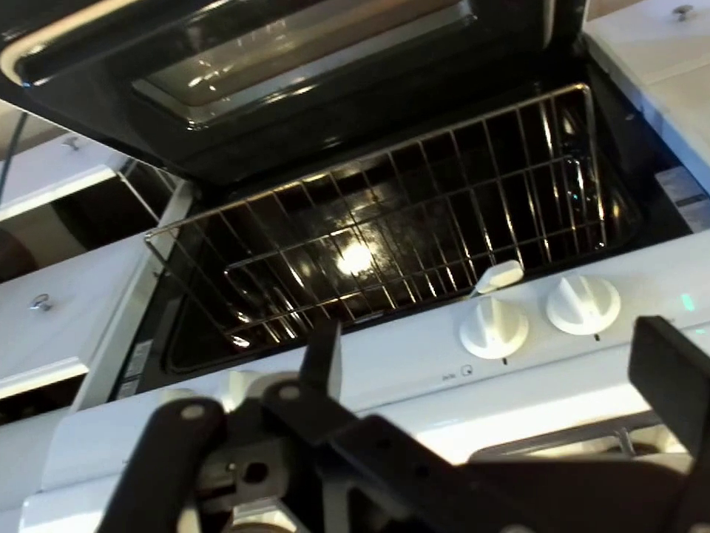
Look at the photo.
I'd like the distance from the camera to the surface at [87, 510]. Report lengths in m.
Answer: 0.539 metres
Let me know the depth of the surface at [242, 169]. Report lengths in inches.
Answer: 35.3 inches
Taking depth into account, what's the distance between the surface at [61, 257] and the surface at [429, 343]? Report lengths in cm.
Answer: 110.9 centimetres
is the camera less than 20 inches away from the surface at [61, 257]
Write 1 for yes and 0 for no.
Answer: 0
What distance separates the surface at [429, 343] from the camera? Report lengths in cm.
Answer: 49.4 centimetres
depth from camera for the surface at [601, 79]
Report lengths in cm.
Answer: 79.6 centimetres
